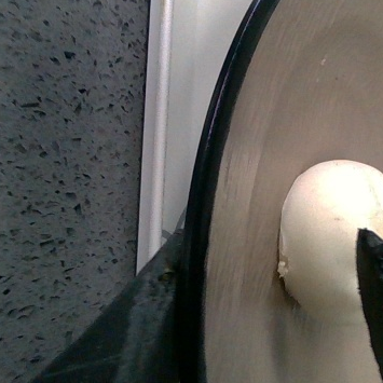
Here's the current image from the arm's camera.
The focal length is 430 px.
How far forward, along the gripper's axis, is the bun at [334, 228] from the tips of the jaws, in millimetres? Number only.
26
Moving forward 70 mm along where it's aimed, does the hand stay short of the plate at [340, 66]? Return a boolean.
True
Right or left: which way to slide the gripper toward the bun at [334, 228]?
right
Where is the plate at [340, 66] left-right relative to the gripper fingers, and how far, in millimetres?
right by 34
